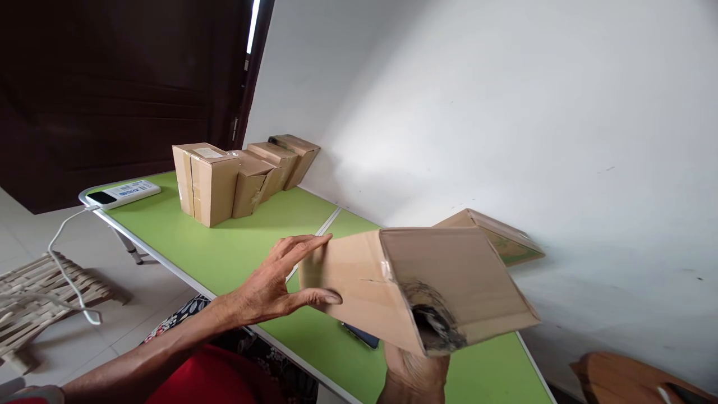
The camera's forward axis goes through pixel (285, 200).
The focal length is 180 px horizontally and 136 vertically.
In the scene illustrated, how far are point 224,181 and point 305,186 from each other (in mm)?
488

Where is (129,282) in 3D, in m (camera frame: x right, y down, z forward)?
(-0.657, 0.455, 0.757)

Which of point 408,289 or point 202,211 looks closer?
point 408,289

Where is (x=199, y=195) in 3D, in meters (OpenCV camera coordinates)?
(-0.203, -0.014, 0.424)

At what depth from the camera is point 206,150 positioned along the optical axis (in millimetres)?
378

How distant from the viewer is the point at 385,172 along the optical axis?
636 mm

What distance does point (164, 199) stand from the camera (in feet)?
1.801

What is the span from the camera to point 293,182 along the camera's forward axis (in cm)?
74.0

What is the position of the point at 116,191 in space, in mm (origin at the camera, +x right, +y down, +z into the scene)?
(-451, -29, 481)

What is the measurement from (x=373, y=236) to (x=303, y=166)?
21.98 inches

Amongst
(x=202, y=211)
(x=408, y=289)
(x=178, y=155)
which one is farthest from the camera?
(x=202, y=211)

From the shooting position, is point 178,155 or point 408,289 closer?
point 408,289

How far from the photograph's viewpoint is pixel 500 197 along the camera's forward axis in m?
0.538

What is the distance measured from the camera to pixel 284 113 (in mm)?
704

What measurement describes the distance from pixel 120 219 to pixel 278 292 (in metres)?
0.497

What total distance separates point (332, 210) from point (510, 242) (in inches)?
19.10

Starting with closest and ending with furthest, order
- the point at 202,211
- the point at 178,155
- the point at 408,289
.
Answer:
the point at 408,289 → the point at 178,155 → the point at 202,211

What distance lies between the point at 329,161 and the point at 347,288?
627mm

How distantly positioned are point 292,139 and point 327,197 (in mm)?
349

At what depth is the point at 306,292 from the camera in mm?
208

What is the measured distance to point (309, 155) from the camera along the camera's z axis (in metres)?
0.643

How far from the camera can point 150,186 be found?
0.530 meters
